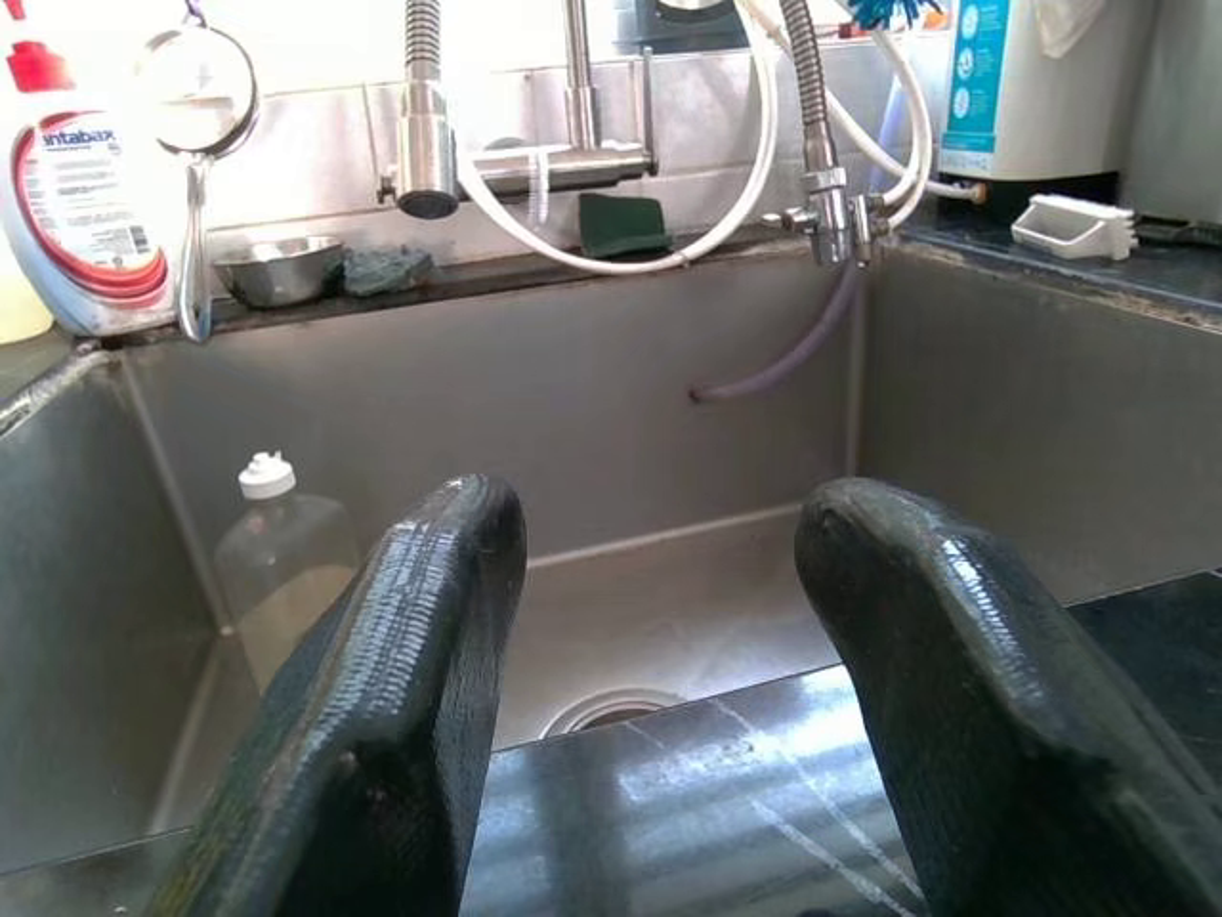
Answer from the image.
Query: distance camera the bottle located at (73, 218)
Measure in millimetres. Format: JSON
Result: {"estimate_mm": 436}
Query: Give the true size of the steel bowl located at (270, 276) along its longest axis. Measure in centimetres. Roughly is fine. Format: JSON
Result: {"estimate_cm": 7}
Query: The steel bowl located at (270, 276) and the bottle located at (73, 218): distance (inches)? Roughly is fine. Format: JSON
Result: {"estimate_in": 4}
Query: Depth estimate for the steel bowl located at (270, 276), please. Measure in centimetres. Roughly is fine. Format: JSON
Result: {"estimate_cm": 47}
